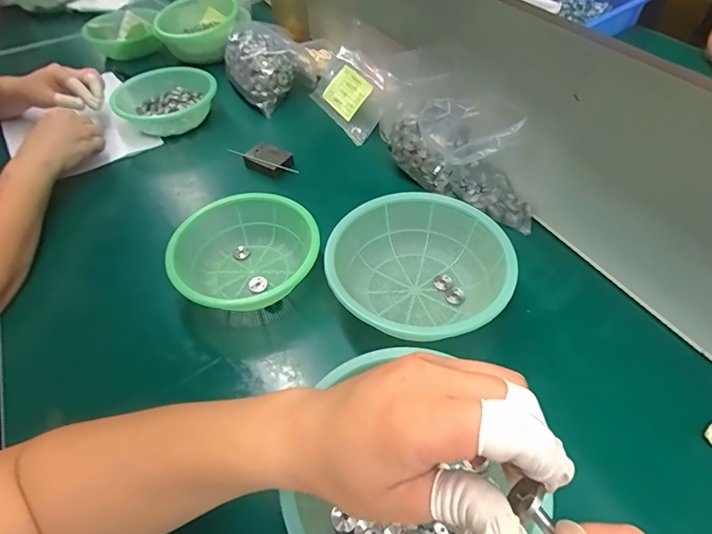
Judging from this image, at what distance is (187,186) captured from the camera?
67.3 cm

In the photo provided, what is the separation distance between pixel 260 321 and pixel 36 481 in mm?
259

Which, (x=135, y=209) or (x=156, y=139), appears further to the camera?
(x=156, y=139)

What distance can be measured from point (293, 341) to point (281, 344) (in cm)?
1.5

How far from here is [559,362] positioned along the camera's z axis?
444mm

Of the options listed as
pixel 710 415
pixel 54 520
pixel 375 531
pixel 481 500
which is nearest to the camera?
pixel 481 500

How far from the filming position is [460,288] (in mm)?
511

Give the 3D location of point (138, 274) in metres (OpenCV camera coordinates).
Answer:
(-0.300, 0.010, 0.623)

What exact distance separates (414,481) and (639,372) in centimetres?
33.6

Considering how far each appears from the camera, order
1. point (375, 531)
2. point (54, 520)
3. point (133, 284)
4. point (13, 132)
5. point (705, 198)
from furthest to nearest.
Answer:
1. point (13, 132)
2. point (133, 284)
3. point (705, 198)
4. point (375, 531)
5. point (54, 520)

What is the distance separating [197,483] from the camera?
10.84 inches

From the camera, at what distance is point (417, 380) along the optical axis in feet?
0.67

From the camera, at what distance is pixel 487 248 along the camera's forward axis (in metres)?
0.50

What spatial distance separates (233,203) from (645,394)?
47.2 cm

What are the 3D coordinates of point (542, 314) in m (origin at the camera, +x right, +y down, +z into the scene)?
(0.195, 0.050, 0.483)

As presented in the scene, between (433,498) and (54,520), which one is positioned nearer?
(433,498)

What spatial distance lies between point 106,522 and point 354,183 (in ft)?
2.07

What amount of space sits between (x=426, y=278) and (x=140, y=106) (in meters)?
0.59

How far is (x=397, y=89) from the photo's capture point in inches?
26.10

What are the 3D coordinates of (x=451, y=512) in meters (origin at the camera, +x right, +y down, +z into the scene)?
(0.040, 0.102, 0.193)

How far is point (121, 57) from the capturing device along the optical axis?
928 mm

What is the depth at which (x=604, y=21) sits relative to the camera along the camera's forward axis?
86.6 centimetres

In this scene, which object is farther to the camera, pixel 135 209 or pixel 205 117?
pixel 205 117
